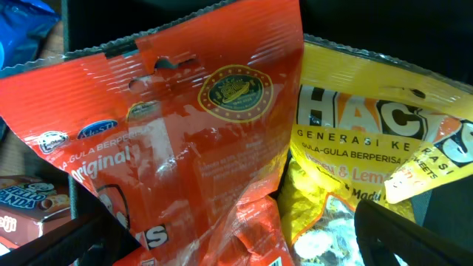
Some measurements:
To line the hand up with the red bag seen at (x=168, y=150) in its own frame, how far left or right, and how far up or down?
The sideways and vertical offset from the gripper's axis to the red bag seen at (x=168, y=150) is 2.4 cm to the left and 2.9 cm up.
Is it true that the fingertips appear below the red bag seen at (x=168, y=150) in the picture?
Yes.
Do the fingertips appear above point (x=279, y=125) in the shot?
No.
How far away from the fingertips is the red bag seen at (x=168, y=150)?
The gap between the jaw tips and the red bag seen at (x=168, y=150) is about 3.8 cm.
